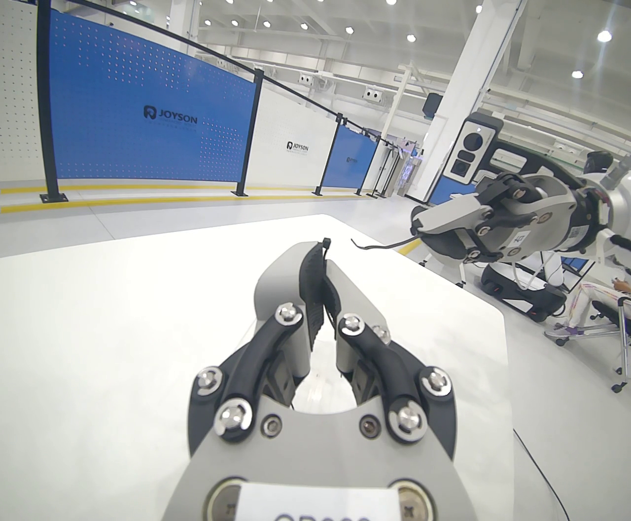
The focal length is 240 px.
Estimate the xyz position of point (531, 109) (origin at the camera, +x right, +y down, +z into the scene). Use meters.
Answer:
(3.544, -2.535, 3.605)

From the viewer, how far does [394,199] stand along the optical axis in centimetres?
464.5

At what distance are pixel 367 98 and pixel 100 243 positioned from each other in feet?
18.308

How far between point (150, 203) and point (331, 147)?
7.874 ft

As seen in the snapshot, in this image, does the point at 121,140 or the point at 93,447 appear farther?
the point at 121,140

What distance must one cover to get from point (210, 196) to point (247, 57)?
4669mm

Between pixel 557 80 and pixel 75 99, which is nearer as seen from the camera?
pixel 75 99

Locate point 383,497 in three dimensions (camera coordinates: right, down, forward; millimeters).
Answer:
(13, 49, 46)

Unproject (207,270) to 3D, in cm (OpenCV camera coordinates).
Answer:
(-17.7, 1.4, 37.2)

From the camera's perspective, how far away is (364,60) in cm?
447.6

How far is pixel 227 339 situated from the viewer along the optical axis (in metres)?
0.276

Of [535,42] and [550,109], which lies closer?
[535,42]

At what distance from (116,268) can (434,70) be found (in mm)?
5444

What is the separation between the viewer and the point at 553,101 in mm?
3353

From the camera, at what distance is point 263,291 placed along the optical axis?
0.098 meters

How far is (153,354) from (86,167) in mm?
1883

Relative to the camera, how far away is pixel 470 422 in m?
0.270

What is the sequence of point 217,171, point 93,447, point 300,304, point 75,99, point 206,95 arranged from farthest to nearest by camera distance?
point 217,171, point 206,95, point 75,99, point 93,447, point 300,304

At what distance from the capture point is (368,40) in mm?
4242

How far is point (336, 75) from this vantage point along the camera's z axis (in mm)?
4722

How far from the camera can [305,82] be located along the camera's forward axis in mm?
4846

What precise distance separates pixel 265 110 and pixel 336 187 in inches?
69.14

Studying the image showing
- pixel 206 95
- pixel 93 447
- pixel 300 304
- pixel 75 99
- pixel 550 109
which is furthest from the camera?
pixel 550 109
